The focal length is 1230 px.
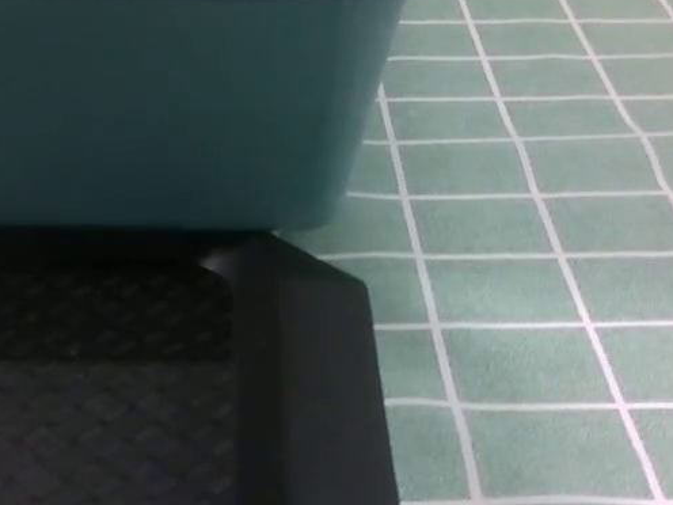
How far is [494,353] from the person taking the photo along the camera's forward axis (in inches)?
14.45

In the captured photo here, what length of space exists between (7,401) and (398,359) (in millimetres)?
113

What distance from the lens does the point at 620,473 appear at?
0.325 meters

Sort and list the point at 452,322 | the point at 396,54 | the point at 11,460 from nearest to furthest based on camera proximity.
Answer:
1. the point at 11,460
2. the point at 452,322
3. the point at 396,54

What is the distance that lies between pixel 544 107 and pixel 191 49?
0.204 metres

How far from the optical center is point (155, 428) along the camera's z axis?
327 mm

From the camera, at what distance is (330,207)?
39.4cm

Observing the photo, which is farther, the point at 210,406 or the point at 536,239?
the point at 536,239

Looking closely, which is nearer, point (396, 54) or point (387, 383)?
point (387, 383)

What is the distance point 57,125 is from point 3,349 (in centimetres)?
6.7

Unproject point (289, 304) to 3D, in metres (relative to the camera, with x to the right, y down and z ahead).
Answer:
(-0.013, 0.014, 0.337)

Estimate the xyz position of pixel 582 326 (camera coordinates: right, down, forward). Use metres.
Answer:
(0.076, 0.023, 0.380)

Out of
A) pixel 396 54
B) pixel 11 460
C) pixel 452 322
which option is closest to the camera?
pixel 11 460

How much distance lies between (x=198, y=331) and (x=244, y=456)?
0.058 m

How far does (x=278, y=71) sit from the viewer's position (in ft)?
1.132

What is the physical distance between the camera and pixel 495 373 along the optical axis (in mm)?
359

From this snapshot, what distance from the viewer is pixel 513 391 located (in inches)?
13.88

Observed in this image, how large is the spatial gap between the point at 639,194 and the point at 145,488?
22.5 centimetres

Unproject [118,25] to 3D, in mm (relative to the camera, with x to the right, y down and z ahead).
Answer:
(-58, -60, 331)

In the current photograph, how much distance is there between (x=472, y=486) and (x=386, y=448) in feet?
0.132

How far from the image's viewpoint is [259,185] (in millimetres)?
379

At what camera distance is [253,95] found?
35.2 cm
